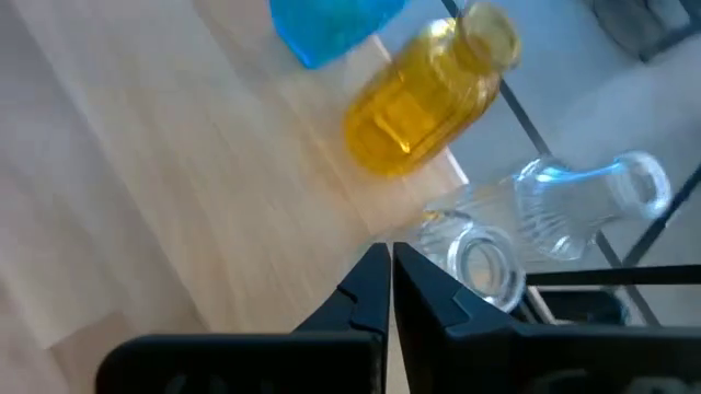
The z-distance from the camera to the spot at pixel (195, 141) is 20.7 centimetres.
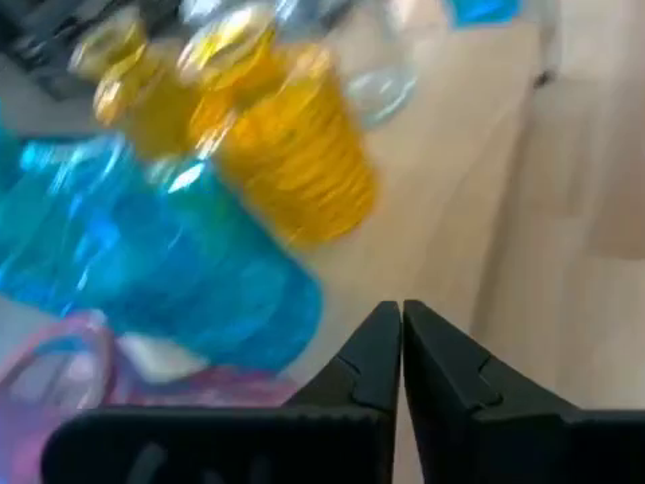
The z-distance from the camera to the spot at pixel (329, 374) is 6.8 centimetres.
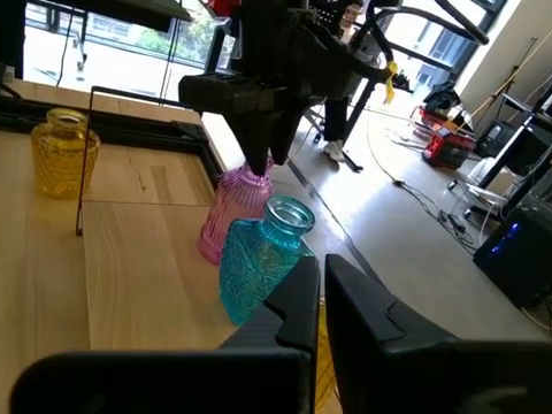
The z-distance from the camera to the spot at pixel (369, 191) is 298.7 centimetres.
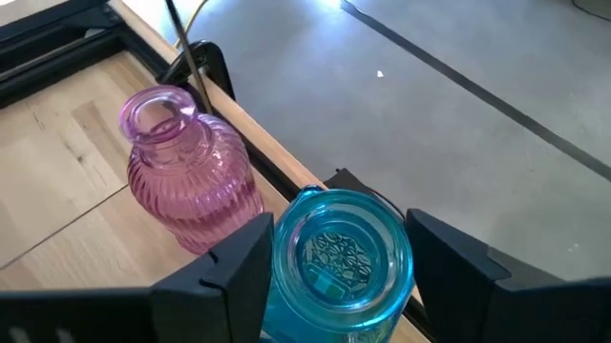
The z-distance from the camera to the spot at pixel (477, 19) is 180.0 centimetres.
